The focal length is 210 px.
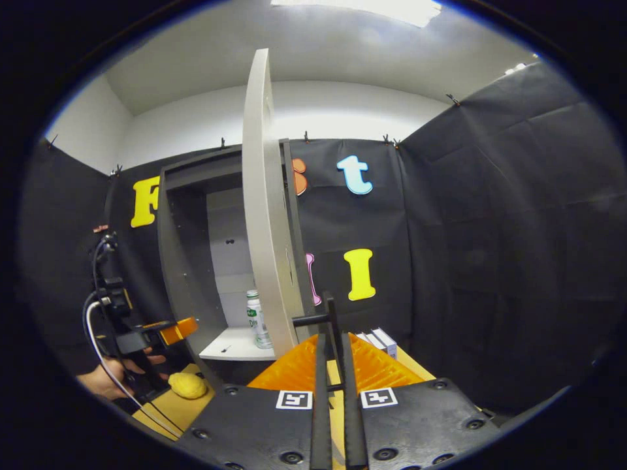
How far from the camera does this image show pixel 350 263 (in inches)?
40.63

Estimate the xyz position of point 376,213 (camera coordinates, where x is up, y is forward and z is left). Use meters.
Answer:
(0.130, 1.076, -0.335)

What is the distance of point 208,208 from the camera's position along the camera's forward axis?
2.554ft

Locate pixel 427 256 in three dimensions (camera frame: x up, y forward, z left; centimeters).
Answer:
(-12.3, 93.7, -57.2)

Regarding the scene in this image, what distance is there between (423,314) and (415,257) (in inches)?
14.34

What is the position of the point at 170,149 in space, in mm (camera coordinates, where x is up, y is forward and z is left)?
(635, 1017, 940)

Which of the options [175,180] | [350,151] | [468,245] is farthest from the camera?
[350,151]

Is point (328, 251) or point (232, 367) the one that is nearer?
point (232, 367)

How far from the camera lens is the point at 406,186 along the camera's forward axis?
1.08 metres

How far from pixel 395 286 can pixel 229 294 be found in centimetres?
82.6

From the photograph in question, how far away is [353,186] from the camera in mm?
1084

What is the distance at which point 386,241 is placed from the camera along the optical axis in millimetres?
1060

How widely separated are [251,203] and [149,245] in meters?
1.06

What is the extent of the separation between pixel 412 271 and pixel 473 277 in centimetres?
41.5

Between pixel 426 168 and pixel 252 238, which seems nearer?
pixel 252 238

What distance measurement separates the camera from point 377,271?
1.04 m

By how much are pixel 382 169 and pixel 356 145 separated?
8.94 inches

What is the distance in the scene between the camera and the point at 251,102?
13.2 centimetres

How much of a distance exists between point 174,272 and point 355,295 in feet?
2.75

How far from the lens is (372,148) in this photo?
1149mm

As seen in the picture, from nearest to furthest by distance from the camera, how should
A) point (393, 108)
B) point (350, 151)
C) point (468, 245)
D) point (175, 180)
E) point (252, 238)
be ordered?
point (252, 238)
point (175, 180)
point (468, 245)
point (350, 151)
point (393, 108)

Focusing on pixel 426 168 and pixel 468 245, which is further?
pixel 426 168

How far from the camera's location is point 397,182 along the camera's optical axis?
3.660 ft
